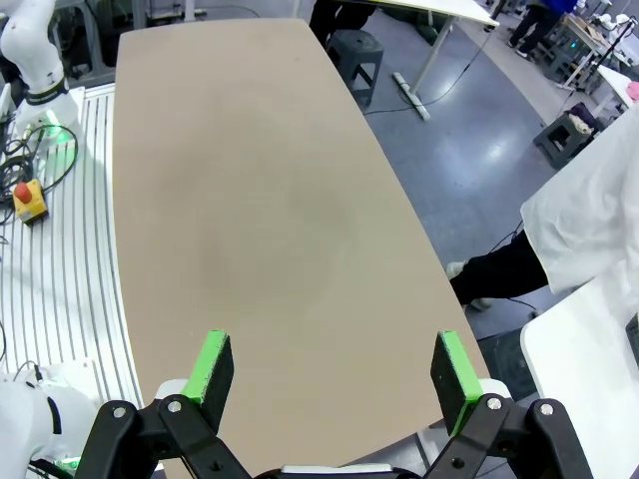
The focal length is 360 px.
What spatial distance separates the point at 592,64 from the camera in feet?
10.45

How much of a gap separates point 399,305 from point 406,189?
4.821 ft

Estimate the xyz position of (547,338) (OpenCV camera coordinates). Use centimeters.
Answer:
(52.7, 21.2, 70.5)

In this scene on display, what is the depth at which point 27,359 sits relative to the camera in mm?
543

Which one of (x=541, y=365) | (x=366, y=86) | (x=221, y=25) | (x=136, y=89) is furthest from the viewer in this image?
(x=366, y=86)

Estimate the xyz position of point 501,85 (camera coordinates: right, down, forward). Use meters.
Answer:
(1.786, -1.601, 3.002)

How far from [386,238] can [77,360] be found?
674 millimetres

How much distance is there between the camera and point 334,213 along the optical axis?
0.71m

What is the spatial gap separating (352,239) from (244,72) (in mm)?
533

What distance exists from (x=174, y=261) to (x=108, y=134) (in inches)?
20.71

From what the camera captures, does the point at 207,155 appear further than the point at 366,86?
No

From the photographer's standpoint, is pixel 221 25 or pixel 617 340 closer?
pixel 617 340

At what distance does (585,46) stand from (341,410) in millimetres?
5142

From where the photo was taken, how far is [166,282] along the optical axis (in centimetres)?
56.7

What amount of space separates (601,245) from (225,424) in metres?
1.02

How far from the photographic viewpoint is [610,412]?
2.132ft

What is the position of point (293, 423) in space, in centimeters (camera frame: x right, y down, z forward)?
(-4.3, 27.2, 51.2)

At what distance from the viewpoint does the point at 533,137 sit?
2.71 metres

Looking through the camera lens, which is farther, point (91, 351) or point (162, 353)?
point (91, 351)

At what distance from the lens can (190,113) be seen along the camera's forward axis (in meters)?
0.74

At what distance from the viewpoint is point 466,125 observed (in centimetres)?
247.0

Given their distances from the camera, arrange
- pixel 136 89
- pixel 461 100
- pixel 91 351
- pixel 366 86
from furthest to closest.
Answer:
1. pixel 461 100
2. pixel 366 86
3. pixel 136 89
4. pixel 91 351

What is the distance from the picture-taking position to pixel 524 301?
6.084ft
